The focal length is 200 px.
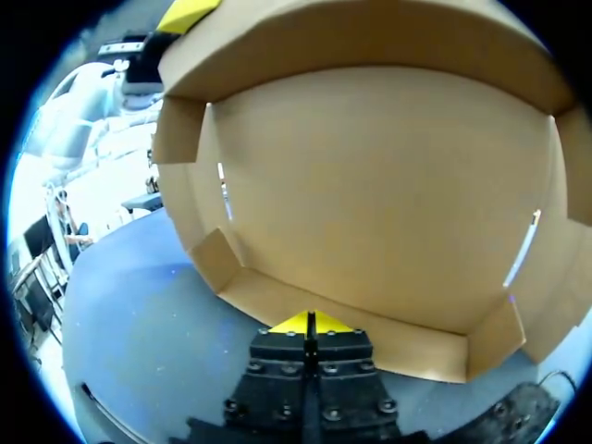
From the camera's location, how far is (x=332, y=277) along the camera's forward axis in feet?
0.382

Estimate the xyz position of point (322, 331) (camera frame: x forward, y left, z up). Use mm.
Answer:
(82, -6, -43)

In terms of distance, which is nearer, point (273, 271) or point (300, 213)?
point (300, 213)

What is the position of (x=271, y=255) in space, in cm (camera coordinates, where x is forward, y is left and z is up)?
(13.7, 2.7, -1.3)

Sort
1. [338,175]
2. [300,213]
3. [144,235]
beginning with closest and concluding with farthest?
[338,175], [300,213], [144,235]

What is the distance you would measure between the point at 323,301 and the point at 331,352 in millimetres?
57

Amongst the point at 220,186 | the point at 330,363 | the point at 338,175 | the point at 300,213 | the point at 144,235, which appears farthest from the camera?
the point at 144,235

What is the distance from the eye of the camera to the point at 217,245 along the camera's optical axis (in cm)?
14.6

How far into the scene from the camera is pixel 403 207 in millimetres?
77

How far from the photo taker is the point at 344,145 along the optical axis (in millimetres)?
78

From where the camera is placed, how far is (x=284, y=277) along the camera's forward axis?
0.462 ft

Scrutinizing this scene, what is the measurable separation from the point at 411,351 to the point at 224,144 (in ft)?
0.564

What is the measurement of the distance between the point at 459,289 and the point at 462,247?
0.99 inches

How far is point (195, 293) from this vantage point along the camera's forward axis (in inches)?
5.63

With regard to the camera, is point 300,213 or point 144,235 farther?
point 144,235

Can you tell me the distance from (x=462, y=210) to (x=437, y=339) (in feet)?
0.253

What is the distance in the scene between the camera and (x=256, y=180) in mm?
113

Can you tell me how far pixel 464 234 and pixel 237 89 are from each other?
0.470ft

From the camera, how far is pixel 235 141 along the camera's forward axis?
108 millimetres

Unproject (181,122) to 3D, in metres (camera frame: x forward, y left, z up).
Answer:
(0.090, 0.084, 0.075)

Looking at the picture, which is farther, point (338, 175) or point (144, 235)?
point (144, 235)

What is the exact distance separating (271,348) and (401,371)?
0.069m

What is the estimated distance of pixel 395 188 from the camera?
0.075 meters
